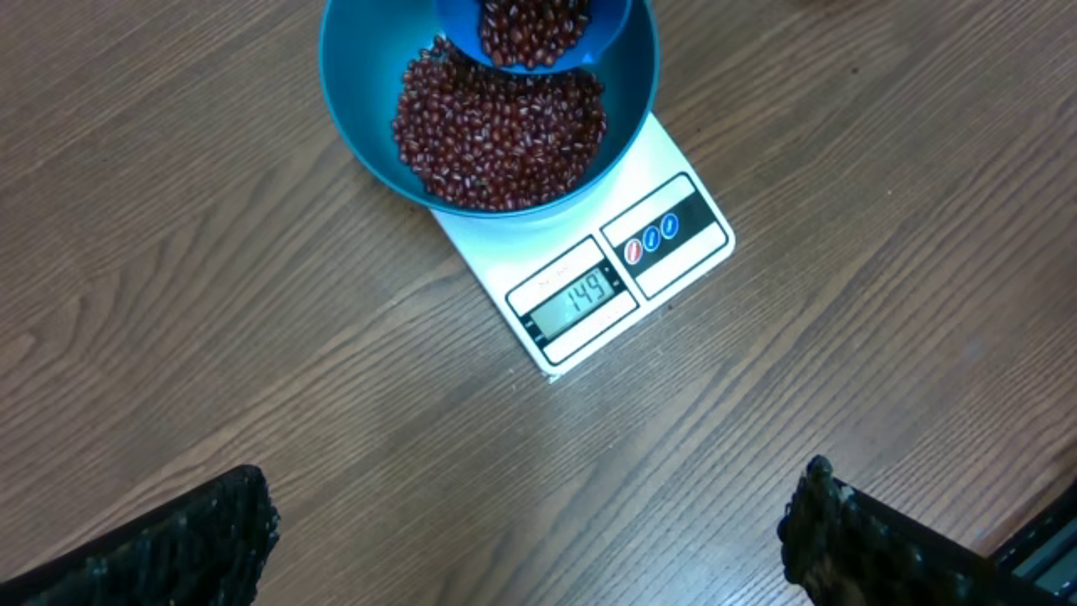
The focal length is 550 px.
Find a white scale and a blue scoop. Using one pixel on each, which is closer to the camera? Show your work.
White scale: at (578, 268), depth ≈ 34.5 cm
Blue scoop: at (465, 34), depth ≈ 30.7 cm
Comparison: 30.7 < 34.5
Closer to the camera: blue scoop
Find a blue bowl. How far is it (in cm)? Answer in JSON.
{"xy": [376, 31], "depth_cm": 30.3}
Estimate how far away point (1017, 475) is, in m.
0.364
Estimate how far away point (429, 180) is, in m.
0.312
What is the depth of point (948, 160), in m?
0.382
